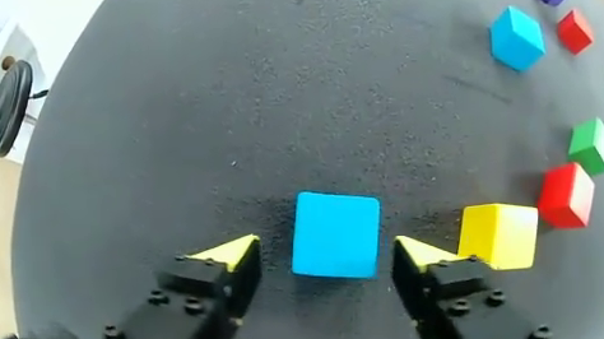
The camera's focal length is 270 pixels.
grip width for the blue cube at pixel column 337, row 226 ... 3.1 cm
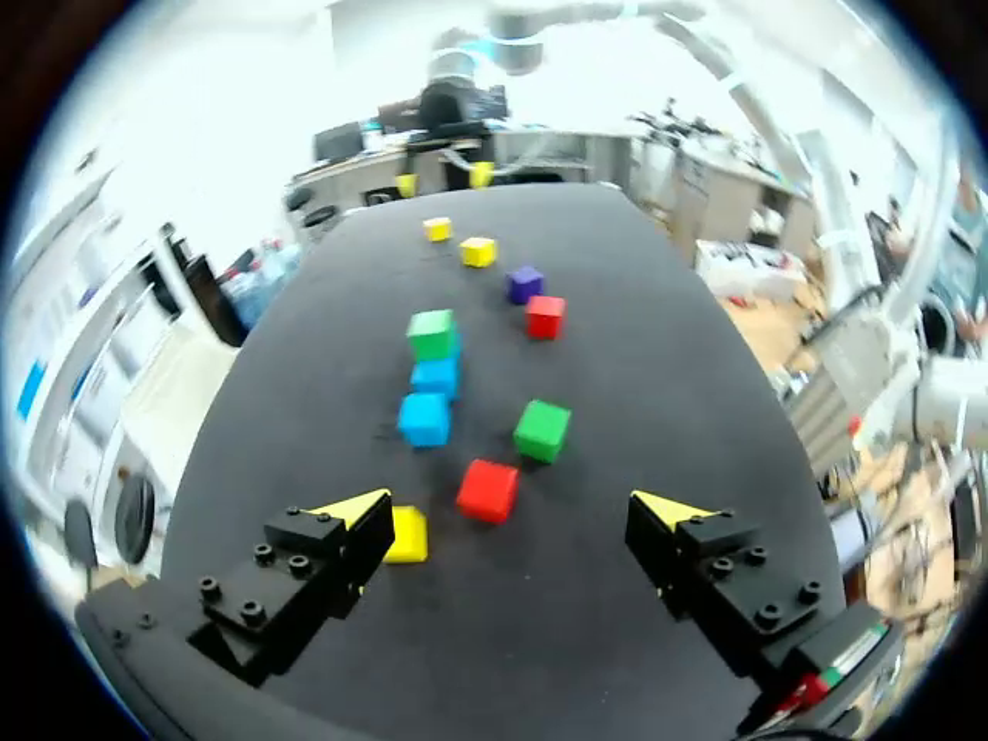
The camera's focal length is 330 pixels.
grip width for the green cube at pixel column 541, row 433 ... 3.4 cm
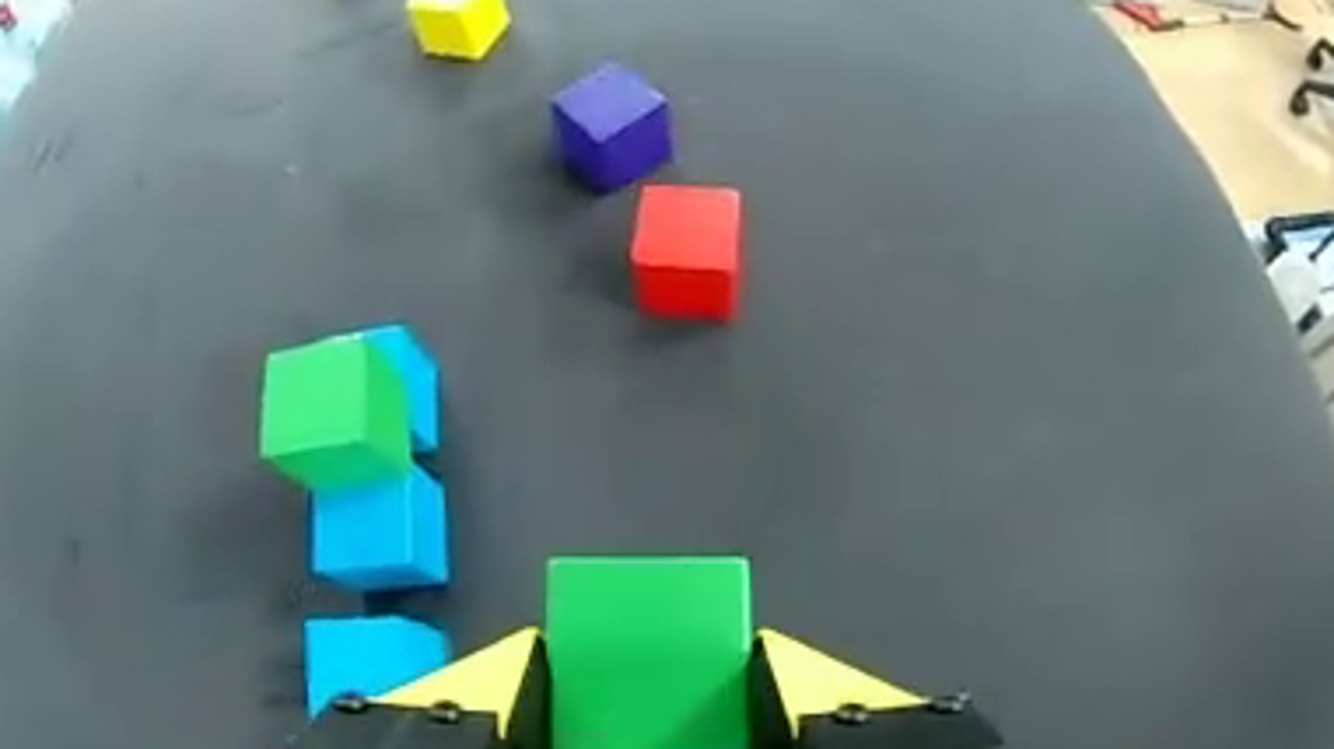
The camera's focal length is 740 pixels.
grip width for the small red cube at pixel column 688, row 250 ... 3.2 cm
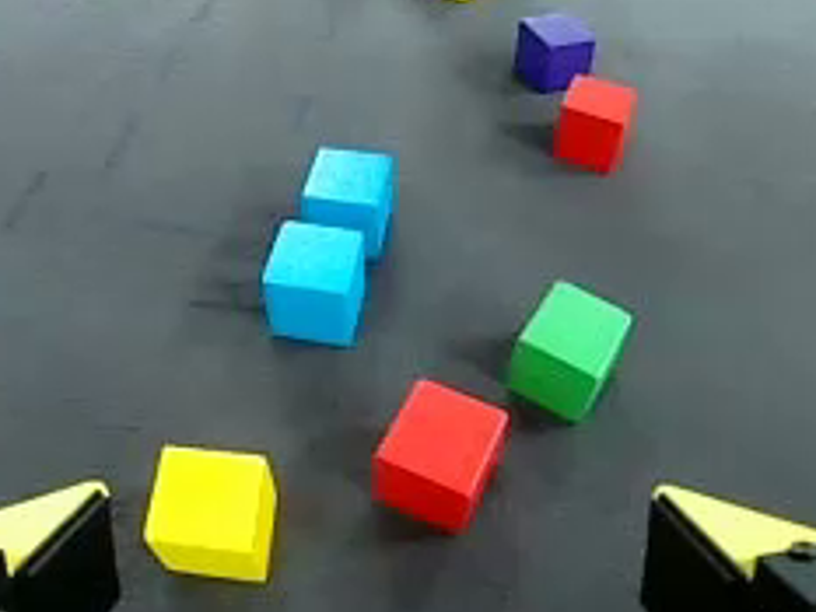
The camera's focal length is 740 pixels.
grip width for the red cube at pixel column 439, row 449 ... 3.0 cm
